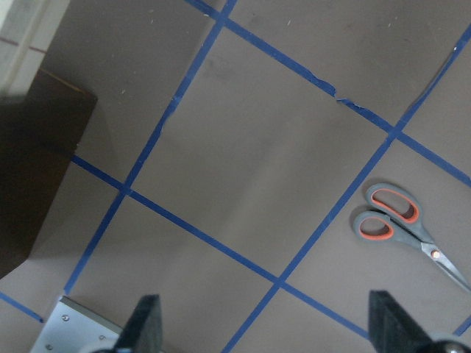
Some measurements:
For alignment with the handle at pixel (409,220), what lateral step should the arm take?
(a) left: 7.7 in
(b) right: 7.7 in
b
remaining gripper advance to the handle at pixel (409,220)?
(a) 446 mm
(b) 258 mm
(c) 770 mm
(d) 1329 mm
b
